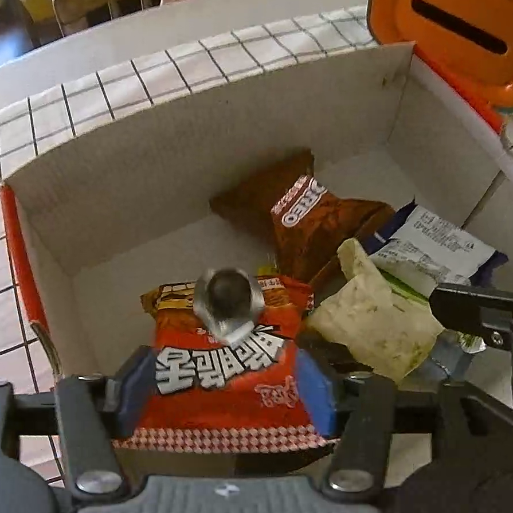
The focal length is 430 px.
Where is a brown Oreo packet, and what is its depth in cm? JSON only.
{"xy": [311, 221], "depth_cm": 23.8}
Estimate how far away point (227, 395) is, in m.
0.171
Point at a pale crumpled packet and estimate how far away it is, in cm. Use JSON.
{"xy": [374, 318], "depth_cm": 20.7}
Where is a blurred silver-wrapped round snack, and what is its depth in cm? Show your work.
Position in the image: (228, 301)
Edges: (208, 330), (246, 272)
Span in the image = sqrt((246 - 208)**2 + (330 - 272)**2) = 69 px
Actual span ~ 3.3 cm
Depth = focal length * actual span / span in the image = 430 * 3.3 / 69 = 20.6 cm
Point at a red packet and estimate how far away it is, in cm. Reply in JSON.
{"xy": [225, 376], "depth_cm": 17.7}
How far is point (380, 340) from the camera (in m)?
0.205
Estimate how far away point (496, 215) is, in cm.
23.9
